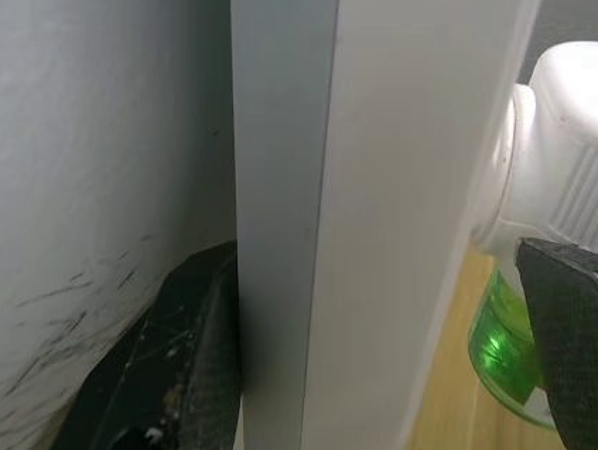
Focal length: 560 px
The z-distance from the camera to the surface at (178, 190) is 0.091 m.
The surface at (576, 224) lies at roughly 0.090 m from the camera.
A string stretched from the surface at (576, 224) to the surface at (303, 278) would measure 0.050 m.
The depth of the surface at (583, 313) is 0.073 m.
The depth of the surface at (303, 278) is 0.069 m.
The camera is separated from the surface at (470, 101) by 0.064 m.
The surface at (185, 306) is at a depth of 0.072 m.
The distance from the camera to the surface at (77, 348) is 0.083 m.
